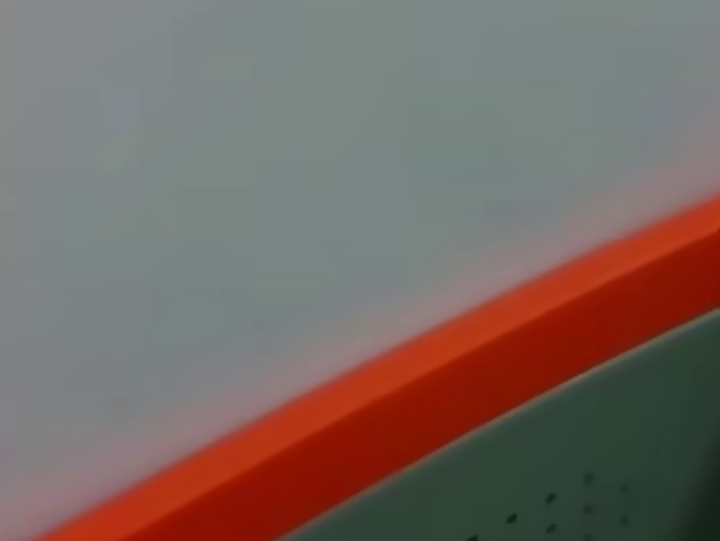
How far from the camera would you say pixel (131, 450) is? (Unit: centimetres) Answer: 25.0 cm
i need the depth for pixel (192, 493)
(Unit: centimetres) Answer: 25.0 cm
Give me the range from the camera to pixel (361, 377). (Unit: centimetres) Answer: 26.7 cm
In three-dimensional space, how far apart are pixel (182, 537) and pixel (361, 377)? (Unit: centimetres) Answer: 4.4 cm
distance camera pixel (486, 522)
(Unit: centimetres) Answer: 29.8 cm
